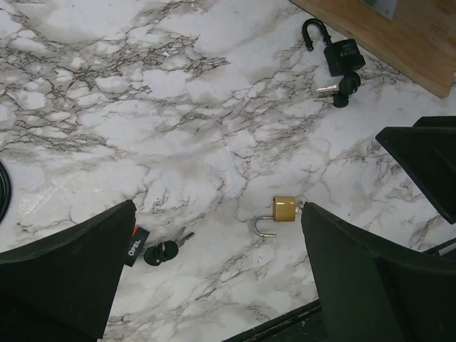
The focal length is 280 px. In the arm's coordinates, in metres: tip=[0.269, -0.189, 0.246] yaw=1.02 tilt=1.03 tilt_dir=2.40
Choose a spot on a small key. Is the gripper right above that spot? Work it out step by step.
Small key: pixel (338, 99)
Going straight down, the gripper lands at: (172, 209)
Gap right in the image ≈ 0.258 m
Gap up in the image ≈ 0.176 m
Image right, in the arm's axes = (cos(yaw), sin(yaw)) = (cos(1.02), sin(1.02)) = (0.523, 0.852)
Image up, in the arm's axes = (-sin(yaw), cos(yaw)) = (-0.852, 0.523)
Move = gap right × image right + gap up × image up = 0.258 × (0.523, 0.852) + 0.176 × (-0.852, 0.523) = (-0.015, 0.312) m
Target = tip + move = (0.269, -0.189) + (-0.015, 0.312) = (0.254, 0.123) m
Distance to move = √((-0.015)² + 0.312²) = 0.312 m
Lined up (within 0.02 m)? 0.312 ≥ 0.02, so no
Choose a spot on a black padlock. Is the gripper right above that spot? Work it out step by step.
Black padlock: pixel (344, 57)
Going straight down, the gripper lands at: (172, 209)
Gap right in the image ≈ 0.259 m
Gap up in the image ≈ 0.239 m
Image right, in the arm's axes = (cos(yaw), sin(yaw)) = (cos(1.02), sin(1.02)) = (0.523, 0.852)
Image up, in the arm's axes = (-sin(yaw), cos(yaw)) = (-0.852, 0.523)
Move = gap right × image right + gap up × image up = 0.259 × (0.523, 0.852) + 0.239 × (-0.852, 0.523) = (-0.068, 0.346) m
Target = tip + move = (0.269, -0.189) + (-0.068, 0.346) = (0.201, 0.157) m
Distance to move = √((-0.068)² + 0.346²) = 0.353 m
Lined up (within 0.02 m)? 0.353 ≥ 0.02, so no
